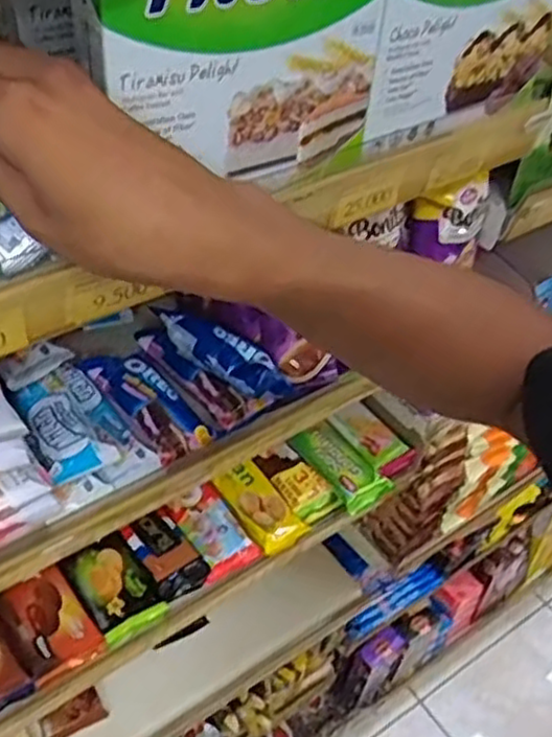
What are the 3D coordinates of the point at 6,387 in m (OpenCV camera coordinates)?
(-0.185, 0.013, 0.505)

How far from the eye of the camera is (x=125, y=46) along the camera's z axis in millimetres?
321

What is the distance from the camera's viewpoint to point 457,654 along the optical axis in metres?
1.503

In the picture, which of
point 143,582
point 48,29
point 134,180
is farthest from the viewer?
point 143,582

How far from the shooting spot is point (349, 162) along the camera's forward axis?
0.428 meters

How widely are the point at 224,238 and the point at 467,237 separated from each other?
0.334 m

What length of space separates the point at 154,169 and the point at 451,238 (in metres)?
0.346

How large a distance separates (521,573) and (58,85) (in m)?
1.425

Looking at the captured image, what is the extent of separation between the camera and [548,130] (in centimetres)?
53.4

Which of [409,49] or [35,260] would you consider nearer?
[35,260]

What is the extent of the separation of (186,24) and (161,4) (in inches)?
0.60

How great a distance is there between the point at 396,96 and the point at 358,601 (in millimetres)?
735

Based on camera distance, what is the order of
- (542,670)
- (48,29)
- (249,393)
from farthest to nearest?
(542,670) → (249,393) → (48,29)

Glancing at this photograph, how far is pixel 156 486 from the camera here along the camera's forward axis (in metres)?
0.507

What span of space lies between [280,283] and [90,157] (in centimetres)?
9.2

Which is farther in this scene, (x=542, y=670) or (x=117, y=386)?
(x=542, y=670)

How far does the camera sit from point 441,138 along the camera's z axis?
0.457 metres

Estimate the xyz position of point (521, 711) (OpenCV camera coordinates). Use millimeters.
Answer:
(486, 683, 1503)

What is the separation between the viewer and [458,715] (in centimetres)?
147.9

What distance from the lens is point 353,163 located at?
16.97 inches

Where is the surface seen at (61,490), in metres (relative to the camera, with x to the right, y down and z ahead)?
(-0.141, 0.080, 0.482)

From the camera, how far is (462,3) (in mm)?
421

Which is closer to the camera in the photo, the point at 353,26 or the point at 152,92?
the point at 152,92
